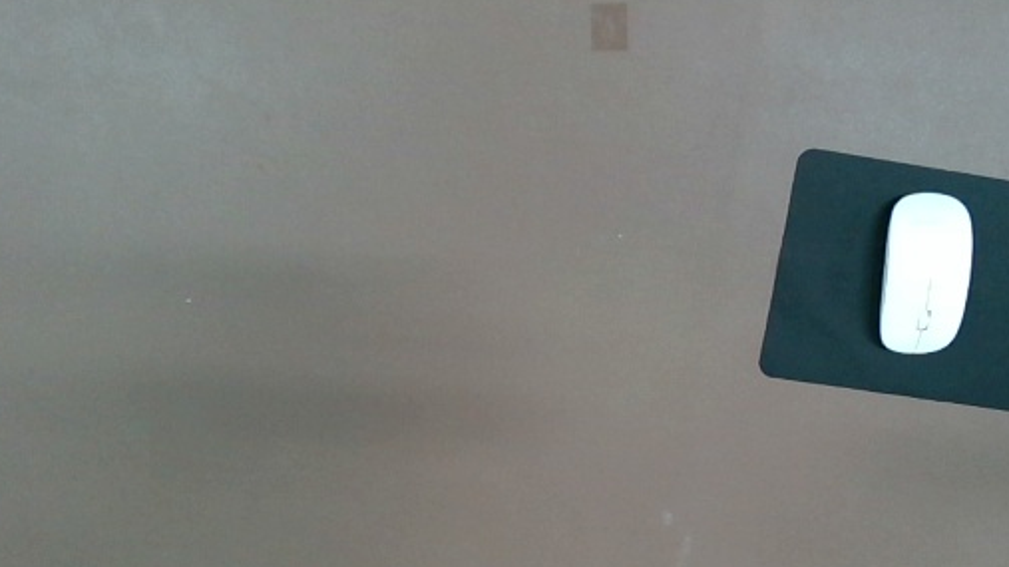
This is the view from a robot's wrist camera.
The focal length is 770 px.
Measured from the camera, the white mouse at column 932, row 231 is 52.1 centimetres away.
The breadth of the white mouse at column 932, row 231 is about 6.0 centimetres.
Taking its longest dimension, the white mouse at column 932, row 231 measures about 11.0 centimetres.
